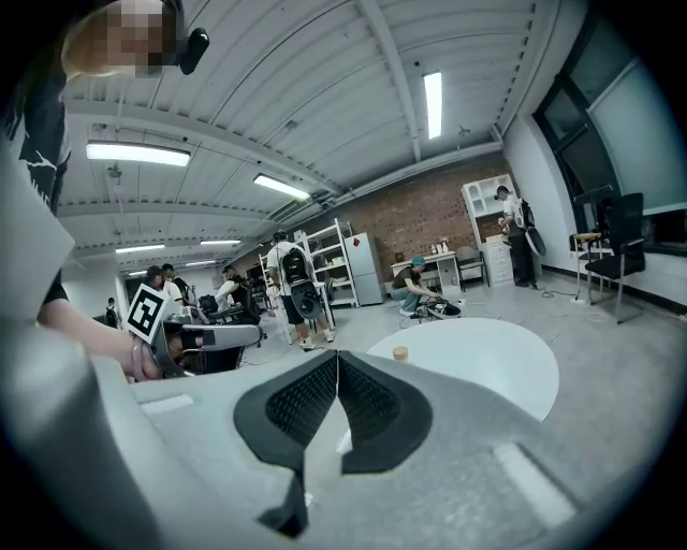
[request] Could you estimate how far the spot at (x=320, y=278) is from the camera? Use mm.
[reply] 4349 millimetres
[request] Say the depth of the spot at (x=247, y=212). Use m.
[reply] 3.551 metres
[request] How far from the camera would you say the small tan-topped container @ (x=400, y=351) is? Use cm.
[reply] 28.3 centimetres
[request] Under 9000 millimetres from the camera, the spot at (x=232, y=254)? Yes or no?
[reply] yes
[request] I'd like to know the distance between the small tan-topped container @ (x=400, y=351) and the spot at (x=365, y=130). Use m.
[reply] 2.887 metres
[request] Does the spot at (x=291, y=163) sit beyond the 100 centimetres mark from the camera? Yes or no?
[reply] yes
